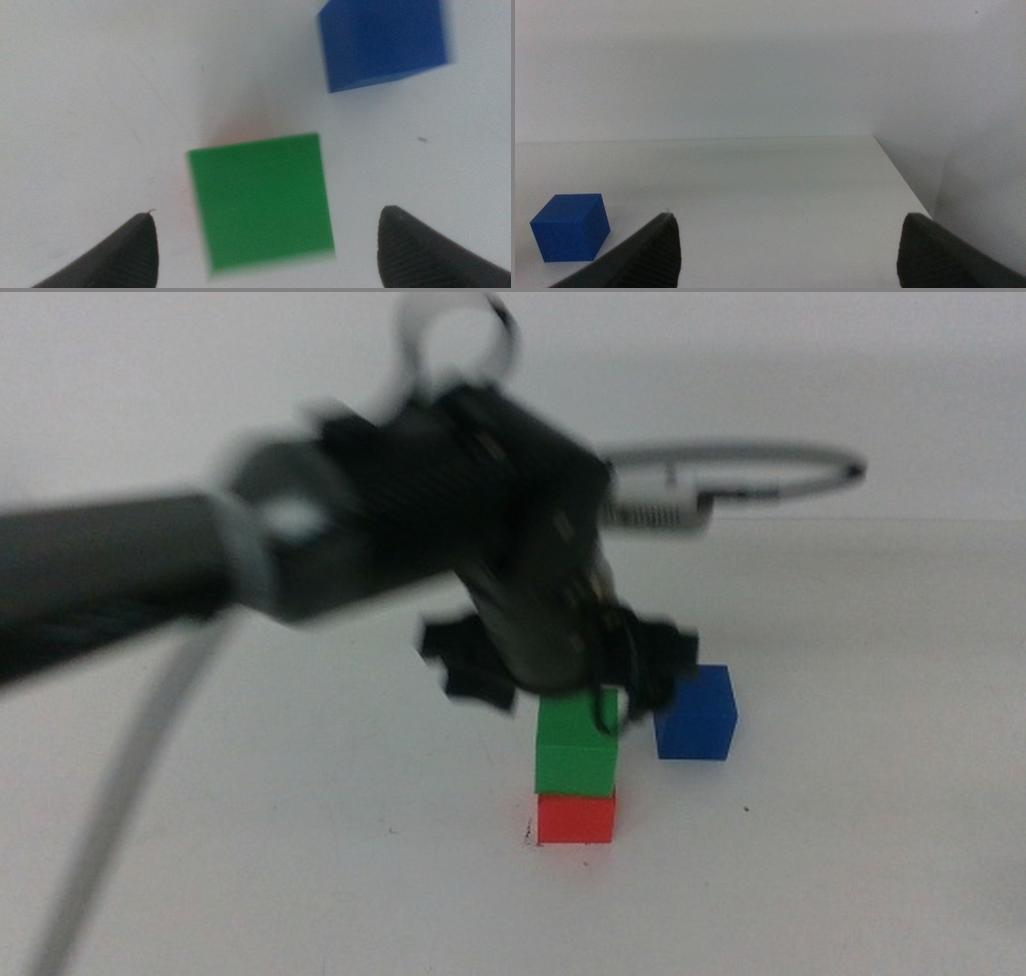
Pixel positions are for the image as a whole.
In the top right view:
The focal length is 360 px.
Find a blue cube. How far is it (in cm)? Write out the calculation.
Location: (570, 226)
Endpoints: (569, 194), (570, 261)
Apparent size = sqrt((570 - 569)^2 + (261 - 194)^2) = 67 px
True size: about 6.9 cm
Depth = focal length * true size / apparent size = 360 * 6.9 / 67 = 37.1 cm
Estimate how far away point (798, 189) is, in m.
0.505
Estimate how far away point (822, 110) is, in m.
0.655
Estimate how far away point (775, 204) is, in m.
0.469
